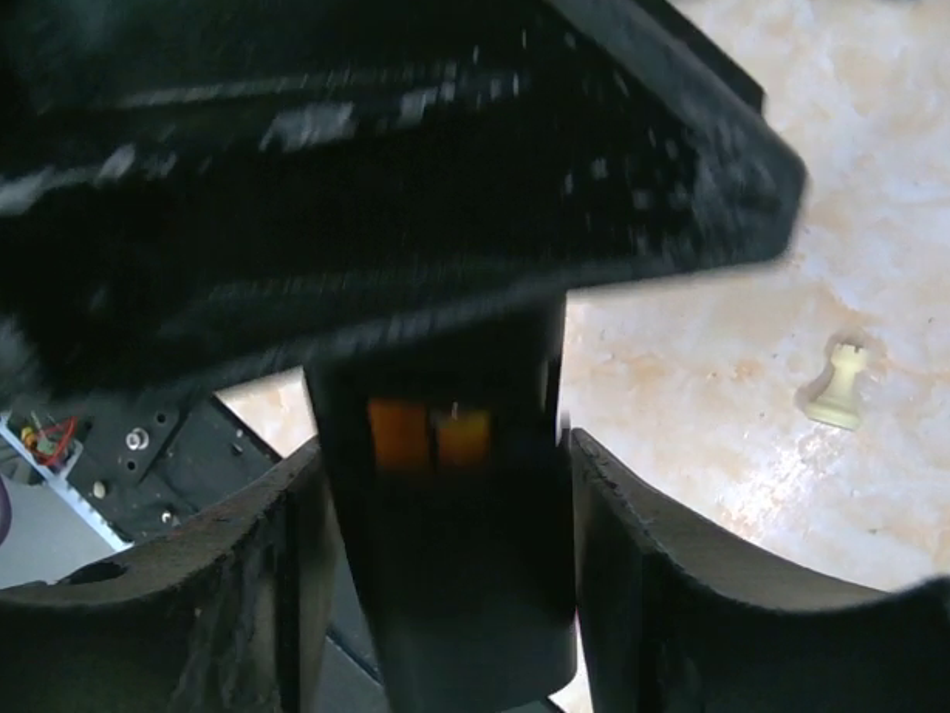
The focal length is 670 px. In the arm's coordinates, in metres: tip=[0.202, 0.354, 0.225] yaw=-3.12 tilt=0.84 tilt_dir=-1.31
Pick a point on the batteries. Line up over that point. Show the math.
Batteries: pixel (430, 435)
Going straight down, the gripper lands at: (452, 438)
Gap right in the image ≈ 0.010 m, after correcting for the viewing angle (in raw pixels, the point is left of the landing spot)
Gap up in the image ≈ 0.010 m
Image right, in the arm's axes = (cos(yaw), sin(yaw)) = (cos(-3.12), sin(-3.12)) = (-1.000, -0.022)
Image up, in the arm's axes = (-sin(yaw), cos(yaw)) = (0.022, -1.000)
Move = gap right × image right + gap up × image up = 0.010 × (-1.000, -0.022) + 0.010 × (0.022, -1.000) = (-0.010, -0.010) m
New position = tip + move = (0.202, 0.354) + (-0.010, -0.010) = (0.192, 0.344) m
Distance to move = √((-0.010)² + (-0.010)²) = 0.014 m
Lined up before the move (within 0.02 m)? 0.014 < 0.02, so yes
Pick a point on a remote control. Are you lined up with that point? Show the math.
Remote control: pixel (458, 620)
Going straight down, the gripper lands at: (452, 438)
Gap right in the image ≈ 0.009 m
Gap up in the image ≈ -0.026 m
Image right, in the arm's axes = (cos(yaw), sin(yaw)) = (cos(-3.12), sin(-3.12)) = (-1.000, -0.022)
Image up, in the arm's axes = (-sin(yaw), cos(yaw)) = (0.022, -1.000)
Move = gap right × image right + gap up × image up = 0.009 × (-1.000, -0.022) + (-0.026) × (0.022, -1.000) = (-0.010, 0.026) m
New position = tip + move = (0.202, 0.354) + (-0.010, 0.026) = (0.192, 0.380) m
Distance to move = √((-0.010)² + 0.026²) = 0.028 m
Lined up (within 0.02 m)? 0.028 ≥ 0.02, so no
